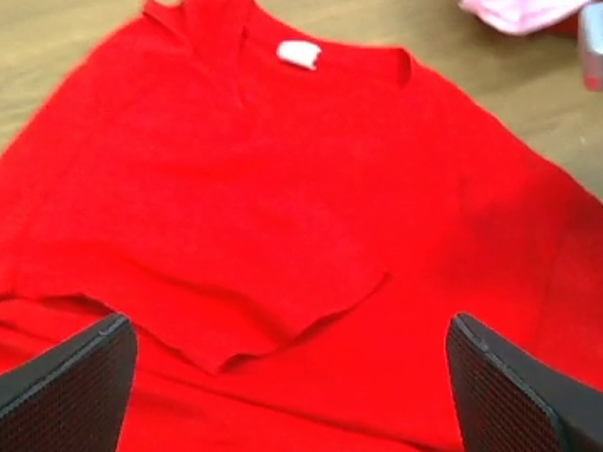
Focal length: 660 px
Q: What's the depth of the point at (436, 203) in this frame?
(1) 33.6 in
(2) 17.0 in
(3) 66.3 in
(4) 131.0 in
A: 2
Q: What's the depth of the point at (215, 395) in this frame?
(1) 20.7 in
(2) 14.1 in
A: 2
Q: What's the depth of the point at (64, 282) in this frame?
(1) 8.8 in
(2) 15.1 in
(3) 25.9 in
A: 2
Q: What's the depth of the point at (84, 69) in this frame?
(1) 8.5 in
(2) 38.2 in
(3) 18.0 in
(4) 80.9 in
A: 3
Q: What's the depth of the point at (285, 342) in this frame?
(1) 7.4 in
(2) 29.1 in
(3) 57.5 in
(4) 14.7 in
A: 4
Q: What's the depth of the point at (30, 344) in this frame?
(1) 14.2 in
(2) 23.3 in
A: 1
